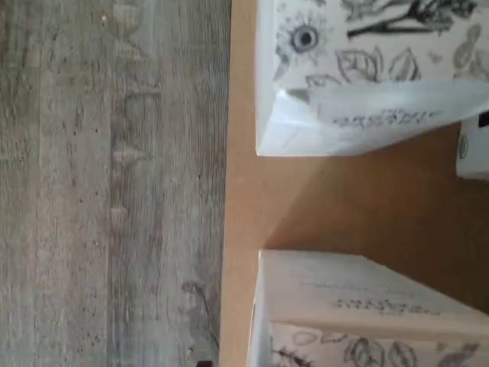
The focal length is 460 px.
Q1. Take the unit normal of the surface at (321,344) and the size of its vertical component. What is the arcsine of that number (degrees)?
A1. 82°

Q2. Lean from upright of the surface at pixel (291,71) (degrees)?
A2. 75°

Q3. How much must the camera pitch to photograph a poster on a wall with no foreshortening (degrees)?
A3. 88°

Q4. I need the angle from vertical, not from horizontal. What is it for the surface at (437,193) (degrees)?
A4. 90°

